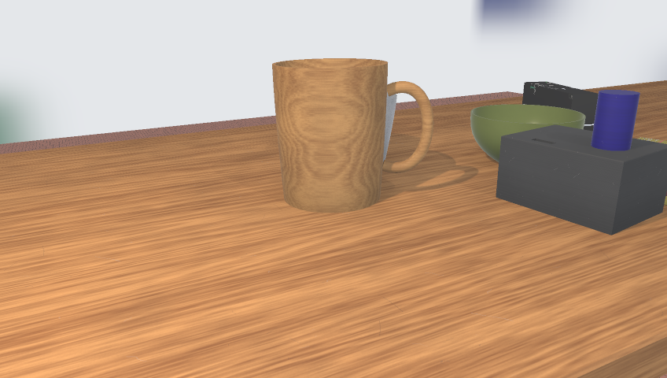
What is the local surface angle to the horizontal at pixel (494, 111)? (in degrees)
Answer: Approximately 87 degrees
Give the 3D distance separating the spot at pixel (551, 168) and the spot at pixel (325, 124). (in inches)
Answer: Approximately 7.3 inches
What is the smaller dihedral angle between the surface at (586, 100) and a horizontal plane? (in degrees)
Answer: Approximately 90 degrees
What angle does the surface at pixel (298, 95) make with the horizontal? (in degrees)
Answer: Approximately 89 degrees
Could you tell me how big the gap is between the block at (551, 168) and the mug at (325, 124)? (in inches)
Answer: Approximately 2.3 inches
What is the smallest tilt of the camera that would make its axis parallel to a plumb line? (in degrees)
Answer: Approximately 71 degrees
